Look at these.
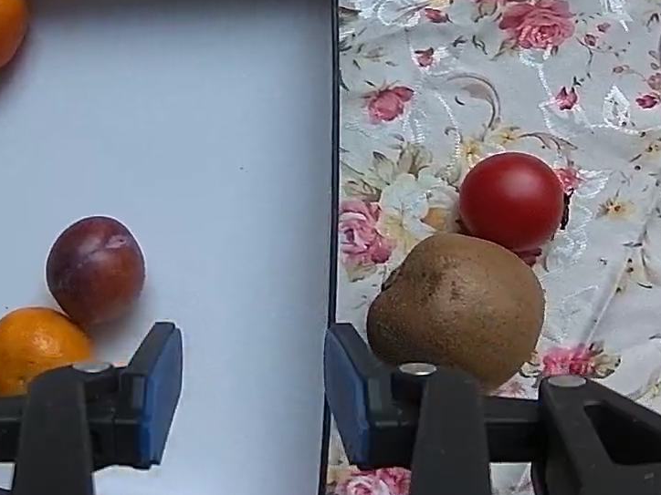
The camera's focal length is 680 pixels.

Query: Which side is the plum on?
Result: Left.
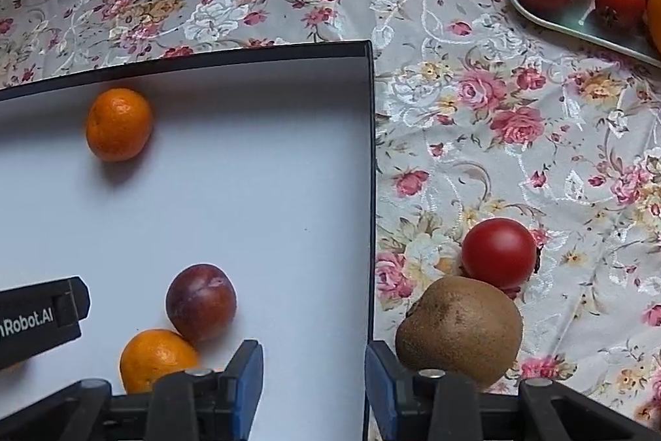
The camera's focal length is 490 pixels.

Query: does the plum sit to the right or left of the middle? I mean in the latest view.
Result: Left.
